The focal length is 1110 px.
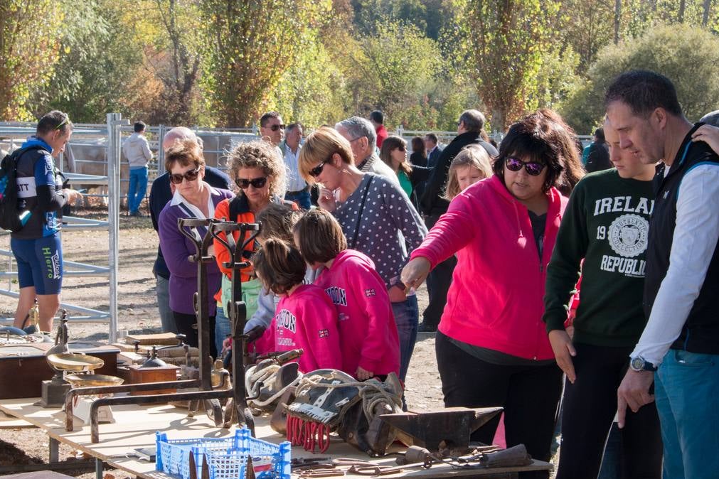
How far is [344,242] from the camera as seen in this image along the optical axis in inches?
176

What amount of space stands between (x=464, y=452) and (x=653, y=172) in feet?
3.81

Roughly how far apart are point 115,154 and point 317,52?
32.8 m

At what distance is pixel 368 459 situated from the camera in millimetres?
3520

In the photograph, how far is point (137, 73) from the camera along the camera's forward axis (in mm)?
44888

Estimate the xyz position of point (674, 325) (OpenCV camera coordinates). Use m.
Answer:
(0.91, 0.25, 3.24)

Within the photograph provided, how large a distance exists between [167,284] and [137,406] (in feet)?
7.10

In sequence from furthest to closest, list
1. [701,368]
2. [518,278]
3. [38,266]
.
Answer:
[38,266]
[518,278]
[701,368]

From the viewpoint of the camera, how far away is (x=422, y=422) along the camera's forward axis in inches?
137

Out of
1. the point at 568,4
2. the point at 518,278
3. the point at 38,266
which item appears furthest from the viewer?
the point at 568,4

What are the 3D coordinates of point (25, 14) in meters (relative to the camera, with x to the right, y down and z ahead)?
(-6.85, -4.61, 22.47)

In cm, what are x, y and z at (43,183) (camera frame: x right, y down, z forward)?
(-221, -39, 767)

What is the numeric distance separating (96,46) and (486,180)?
3868 centimetres

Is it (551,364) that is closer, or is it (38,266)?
(551,364)

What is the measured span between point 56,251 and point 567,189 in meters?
4.62

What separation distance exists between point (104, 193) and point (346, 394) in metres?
19.3

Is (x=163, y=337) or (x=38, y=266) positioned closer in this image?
(x=163, y=337)

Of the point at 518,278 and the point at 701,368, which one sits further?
the point at 518,278

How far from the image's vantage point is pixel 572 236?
384cm

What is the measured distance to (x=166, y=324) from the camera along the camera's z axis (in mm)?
6842

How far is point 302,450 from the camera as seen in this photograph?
3.70 m

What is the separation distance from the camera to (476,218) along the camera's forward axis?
4087 millimetres

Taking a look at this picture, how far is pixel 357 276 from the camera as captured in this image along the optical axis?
4.34m
